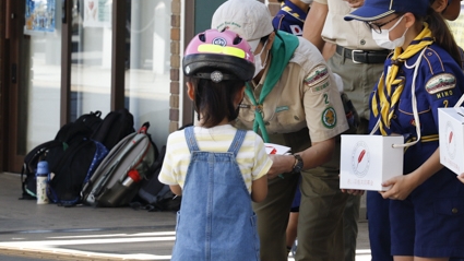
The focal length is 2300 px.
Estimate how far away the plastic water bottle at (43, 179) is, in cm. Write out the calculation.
Edge pixels: (42, 160), (42, 204)
Physical size ≈ 37.4 cm
Apparent size = 204 - 160 = 44 px
Depth = focal length · physical size / apparent size = 2300 · 37.4 / 44 = 1955.0 cm
